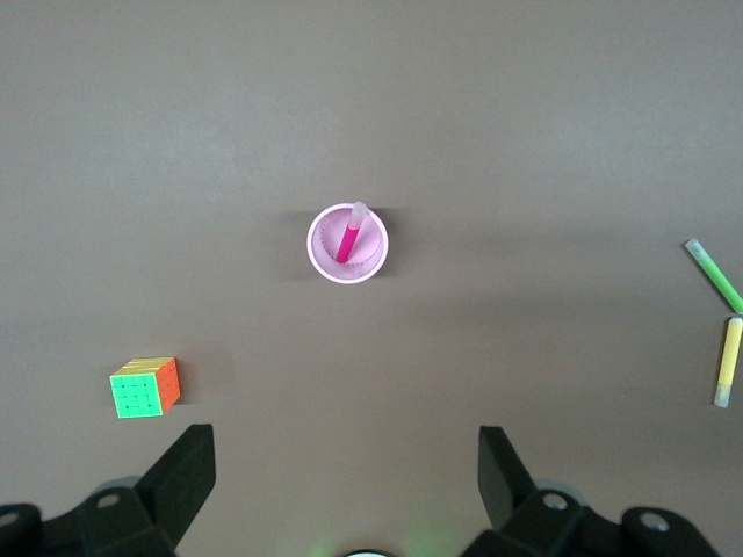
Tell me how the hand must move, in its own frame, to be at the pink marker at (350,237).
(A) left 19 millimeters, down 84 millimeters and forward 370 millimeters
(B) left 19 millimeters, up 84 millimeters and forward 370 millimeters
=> B
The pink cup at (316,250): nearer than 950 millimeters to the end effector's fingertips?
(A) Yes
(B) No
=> A
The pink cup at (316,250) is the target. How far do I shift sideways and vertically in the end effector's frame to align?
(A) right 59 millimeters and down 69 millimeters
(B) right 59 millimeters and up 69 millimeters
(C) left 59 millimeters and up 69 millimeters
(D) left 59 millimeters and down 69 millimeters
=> C
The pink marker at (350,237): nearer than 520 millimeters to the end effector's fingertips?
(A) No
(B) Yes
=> B
